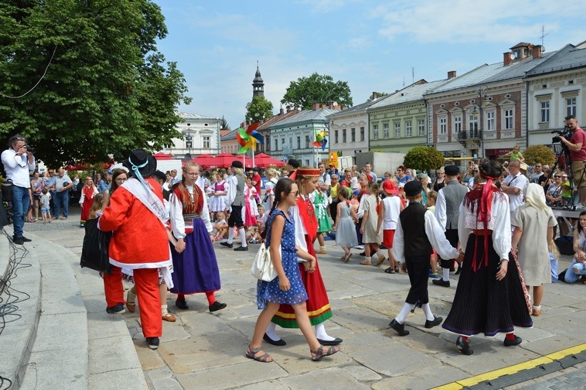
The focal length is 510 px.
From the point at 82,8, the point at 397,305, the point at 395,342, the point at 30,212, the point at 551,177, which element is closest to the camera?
the point at 395,342

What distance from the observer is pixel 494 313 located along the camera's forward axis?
4871 millimetres

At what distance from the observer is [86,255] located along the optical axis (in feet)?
18.7

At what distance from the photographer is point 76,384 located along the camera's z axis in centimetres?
363

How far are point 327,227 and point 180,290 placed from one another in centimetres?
540

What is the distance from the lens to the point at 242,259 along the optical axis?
10430mm

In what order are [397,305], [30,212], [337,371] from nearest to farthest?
[337,371], [397,305], [30,212]

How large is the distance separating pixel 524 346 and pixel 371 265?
4.71m

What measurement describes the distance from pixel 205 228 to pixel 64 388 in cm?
304

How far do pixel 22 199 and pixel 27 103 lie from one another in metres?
13.0

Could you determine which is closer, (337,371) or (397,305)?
(337,371)

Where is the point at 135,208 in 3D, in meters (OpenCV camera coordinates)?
(-1.49, 0.12, 4.83)

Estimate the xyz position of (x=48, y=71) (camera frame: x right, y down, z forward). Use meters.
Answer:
(-9.89, -5.01, 20.69)

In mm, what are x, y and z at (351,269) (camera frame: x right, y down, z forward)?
(1076, 1372, 9359)

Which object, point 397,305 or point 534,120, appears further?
point 534,120

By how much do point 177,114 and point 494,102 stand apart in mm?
27526

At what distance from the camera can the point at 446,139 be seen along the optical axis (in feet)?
161

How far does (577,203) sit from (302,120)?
211ft

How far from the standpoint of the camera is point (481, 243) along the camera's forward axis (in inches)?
197

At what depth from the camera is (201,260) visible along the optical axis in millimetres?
6270

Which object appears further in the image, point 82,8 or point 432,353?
point 82,8

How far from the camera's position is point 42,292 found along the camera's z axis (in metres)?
6.02

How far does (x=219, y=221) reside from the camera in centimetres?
1401
